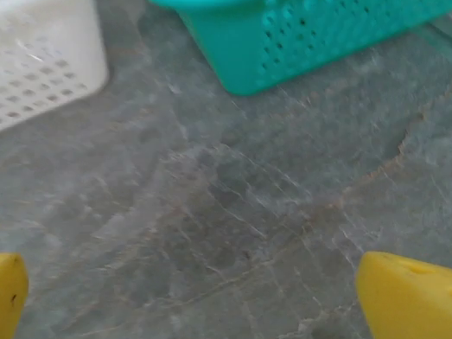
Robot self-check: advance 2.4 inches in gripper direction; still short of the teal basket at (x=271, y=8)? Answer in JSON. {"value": true}
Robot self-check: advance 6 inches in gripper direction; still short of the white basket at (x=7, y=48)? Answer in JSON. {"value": false}
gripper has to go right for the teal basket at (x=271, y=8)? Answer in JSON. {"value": true}
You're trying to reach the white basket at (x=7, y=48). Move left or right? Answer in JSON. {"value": "left"}
